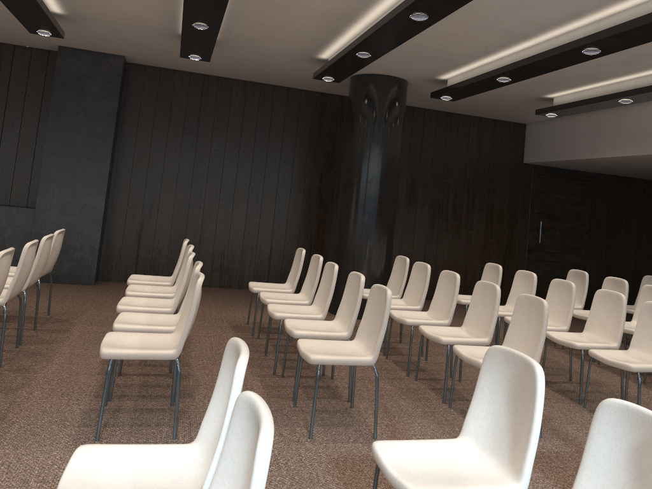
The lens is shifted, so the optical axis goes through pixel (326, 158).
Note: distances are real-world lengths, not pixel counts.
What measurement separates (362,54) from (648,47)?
8.71 feet

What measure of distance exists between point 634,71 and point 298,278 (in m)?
4.23

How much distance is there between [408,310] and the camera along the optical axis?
5555mm

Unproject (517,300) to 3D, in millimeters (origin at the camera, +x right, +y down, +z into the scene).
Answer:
(1446, 1072, 4218)

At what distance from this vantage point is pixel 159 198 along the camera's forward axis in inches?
321

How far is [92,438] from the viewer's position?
3.08 m

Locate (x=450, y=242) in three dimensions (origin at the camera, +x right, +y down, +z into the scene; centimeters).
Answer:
(208, 142, 935)

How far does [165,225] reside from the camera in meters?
8.14

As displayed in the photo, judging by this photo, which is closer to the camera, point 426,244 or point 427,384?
point 427,384

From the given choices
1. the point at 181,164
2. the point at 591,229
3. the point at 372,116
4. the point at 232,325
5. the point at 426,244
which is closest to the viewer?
the point at 232,325

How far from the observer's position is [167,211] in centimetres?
816

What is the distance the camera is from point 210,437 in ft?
6.59

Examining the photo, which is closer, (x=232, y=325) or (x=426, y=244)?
(x=232, y=325)

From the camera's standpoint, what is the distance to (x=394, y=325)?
6882mm

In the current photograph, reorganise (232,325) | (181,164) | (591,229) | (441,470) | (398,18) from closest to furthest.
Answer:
(441,470) → (398,18) → (232,325) → (181,164) → (591,229)

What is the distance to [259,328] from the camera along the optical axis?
5578mm

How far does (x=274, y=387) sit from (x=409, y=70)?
4193 millimetres

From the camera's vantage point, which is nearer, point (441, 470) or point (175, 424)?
point (441, 470)

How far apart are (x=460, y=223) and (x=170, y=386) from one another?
6407 millimetres

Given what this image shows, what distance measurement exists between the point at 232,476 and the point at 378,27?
3835 mm

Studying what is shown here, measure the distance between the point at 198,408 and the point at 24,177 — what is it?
539cm

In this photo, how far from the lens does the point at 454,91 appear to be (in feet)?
22.3

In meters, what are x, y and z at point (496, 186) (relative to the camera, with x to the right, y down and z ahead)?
(2.94, 0.49, 9.63)
